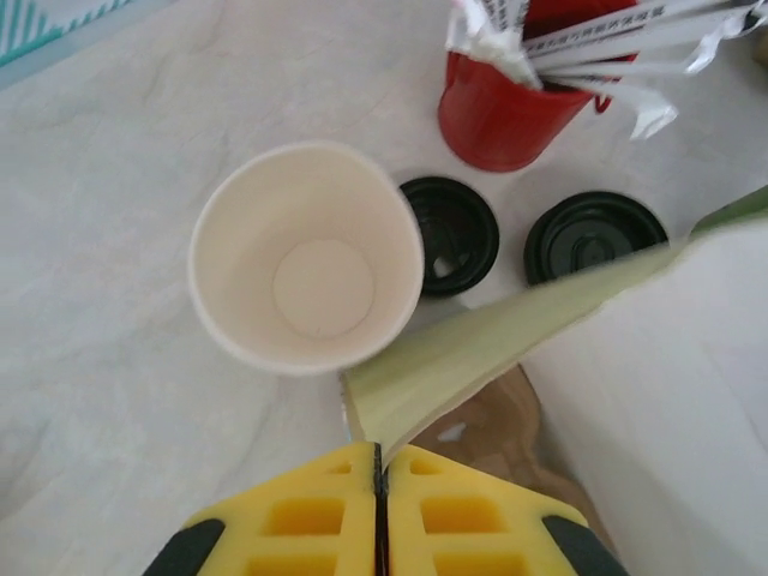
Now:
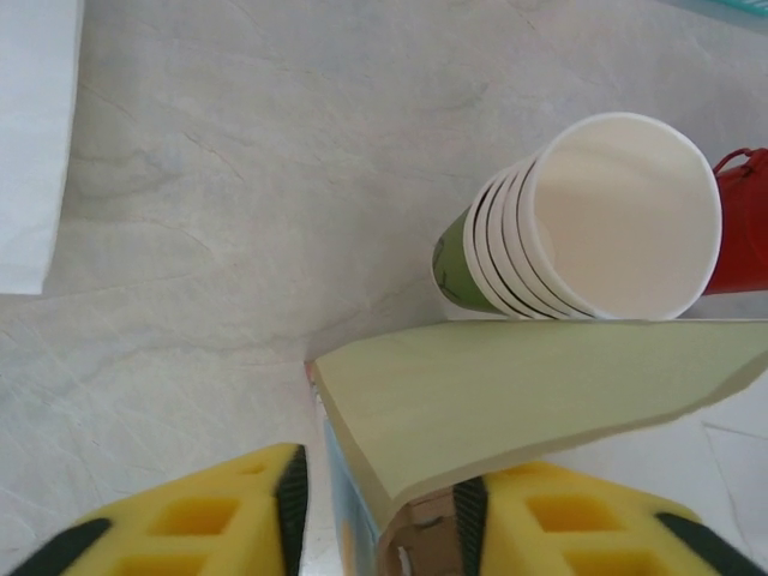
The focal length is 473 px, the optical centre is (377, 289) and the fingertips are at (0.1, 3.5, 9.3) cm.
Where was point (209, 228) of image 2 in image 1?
[104, 441]
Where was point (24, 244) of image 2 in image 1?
out of view
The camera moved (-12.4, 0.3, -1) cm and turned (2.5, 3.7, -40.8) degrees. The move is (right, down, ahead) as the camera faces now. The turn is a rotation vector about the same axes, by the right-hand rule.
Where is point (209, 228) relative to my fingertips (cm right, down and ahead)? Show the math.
In image 1: (104, 441)
Lens distortion: small
Without the rotation = (104, 441) rotated by (-2.5, -3.7, 40.8) degrees = (19, 231)
Disparity in x = 19 - 209 = -190 px
Pixels from centre = 19 - 377 = -358 px
Depth = (focal length × move right - pixels from centre × move ahead) / disparity = (473 × (-12.4) - (-358) × (-1)) / (-190) = (-5865.2 - 358) / (-190) = -6223.2 / (-190) = 32.8 cm
Right of the camera = (x - centre x) × depth / focal length = (209 - 377) × 32.8 / 473 = -11.6 cm
Down from the camera = (y - centre y) × depth / focal length = (228 - 289) × 32.8 / 473 = -4.2 cm
From the fingertips = (right, down, depth) - fingertips = (-11.6, -4.2, 32.8) - (0.1, 3.5, 9.3) = (-11.7, -7.7, 23.5) cm
Would closing now pinch that exact spot? no
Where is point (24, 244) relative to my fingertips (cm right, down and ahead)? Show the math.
In image 1: out of view, so can't triangulate
Depth ≈ 24.2 cm
Right of the camera ≈ -18.3 cm
Down from the camera ≈ -2.4 cm
From the fingertips = (right, down, depth) - fingertips = (-18.3, -2.4, 24.2) - (0.1, 3.5, 9.3) = (-18.4, -5.9, 14.9) cm
Would closing now pinch that exact spot? no
